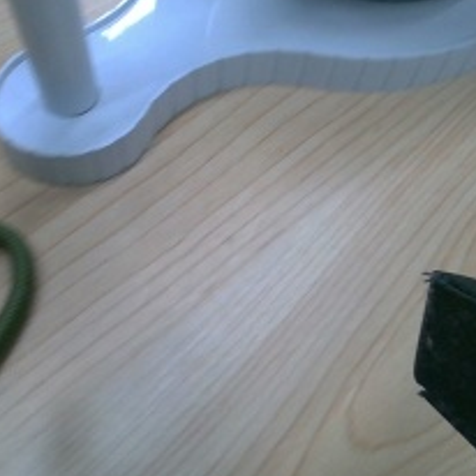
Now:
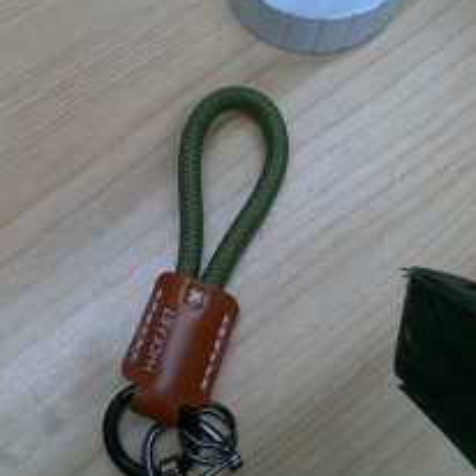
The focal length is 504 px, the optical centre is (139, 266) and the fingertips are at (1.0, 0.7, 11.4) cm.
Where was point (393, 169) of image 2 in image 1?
[142, 293]
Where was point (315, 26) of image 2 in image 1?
[58, 163]
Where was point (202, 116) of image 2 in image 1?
out of view
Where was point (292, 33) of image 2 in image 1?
[42, 169]
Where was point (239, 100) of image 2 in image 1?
out of view
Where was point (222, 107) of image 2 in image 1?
out of view
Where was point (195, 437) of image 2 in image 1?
out of view
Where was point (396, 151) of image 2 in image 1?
[144, 275]
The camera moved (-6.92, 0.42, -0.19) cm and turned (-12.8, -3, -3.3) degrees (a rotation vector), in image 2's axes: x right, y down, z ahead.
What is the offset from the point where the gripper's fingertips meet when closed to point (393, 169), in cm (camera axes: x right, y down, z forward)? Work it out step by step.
Match in image 1: (142, 293)
Lens distortion: small
Without the rotation = (142, 293) rotated by (12.8, 3, 3.3) degrees = (170, 180)
Parallax in x = 170 - 393 = -223 px
Pixels from centre = 170 - 139 = 31 px
Depth = (focal length × move right - pixels from centre × move ahead) / parallax = (504 × (-6.92) - 31 × (-0.19)) / (-223) = (-3487.68 - (-5.89)) / (-223) = -3481.79 / (-223) = 15.6 cm
Right of the camera = (x - centre x) × depth / focal length = (393 - 139) × 15.6 / 504 = 7.9 cm
Down from the camera = (y - centre y) × depth / focal length = (169 - 266) × 15.6 / 504 = -3.0 cm
From the fingertips = (right, down, depth) - fingertips = (7.9, -3.0, 15.6) - (1.0, 0.7, 11.4) = (6.9, -3.7, 4.2) cm
Would the fingertips close on that exact spot? no
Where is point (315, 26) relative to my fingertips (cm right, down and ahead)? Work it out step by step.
Match in image 1: (58, 163)
Lens distortion: small
Without the rotation = (58, 163) rotated by (12.8, 3, 3.3) degrees = (90, 35)
Parallax in x = 90 - 315 = -225 px
Pixels from centre = 90 - 139 = -49 px
Depth = (focal length × move right - pixels from centre × move ahead) / parallax = (504 × (-6.92) - (-49) × (-0.19)) / (-225) = (-3487.68 - 9.31) / (-225) = -3496.99 / (-225) = 15.5 cm
Right of the camera = (x - centre x) × depth / focal length = (315 - 139) × 15.5 / 504 = 5.4 cm
Down from the camera = (y - centre y) × depth / focal length = (26 - 266) × 15.5 / 504 = -7.4 cm
From the fingertips = (right, down, depth) - fingertips = (5.4, -7.4, 15.5) - (1.0, 0.7, 11.4) = (4.4, -8.1, 4.1) cm
Would the fingertips close on that exact spot? no
